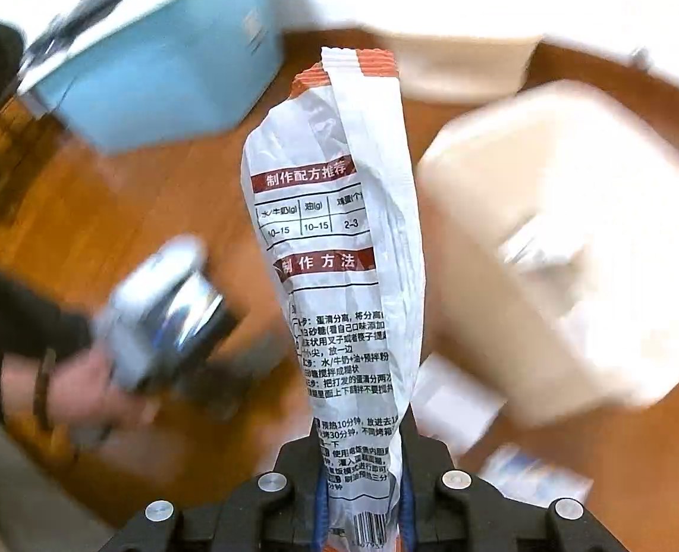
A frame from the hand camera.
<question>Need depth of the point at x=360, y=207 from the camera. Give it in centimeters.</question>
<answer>7.9cm</answer>
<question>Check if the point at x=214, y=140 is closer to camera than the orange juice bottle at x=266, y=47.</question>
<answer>No orange juice bottle in view, so I can't say.</answer>
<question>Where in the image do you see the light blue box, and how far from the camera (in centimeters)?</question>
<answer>x=175, y=72, 60.3cm</answer>
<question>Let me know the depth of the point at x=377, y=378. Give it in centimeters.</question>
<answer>7.8cm</answer>
